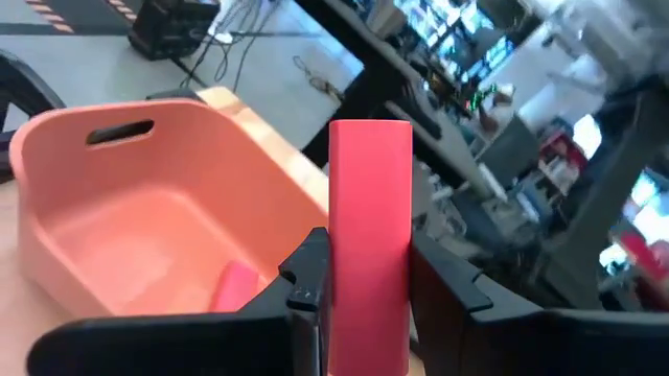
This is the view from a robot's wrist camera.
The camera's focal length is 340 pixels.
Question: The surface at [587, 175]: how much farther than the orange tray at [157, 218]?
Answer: About 3.6 in

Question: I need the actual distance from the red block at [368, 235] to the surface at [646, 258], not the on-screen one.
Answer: About 157.0 in

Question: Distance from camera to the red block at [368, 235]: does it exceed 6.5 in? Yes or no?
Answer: No

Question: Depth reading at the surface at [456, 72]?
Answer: About 121.2 in

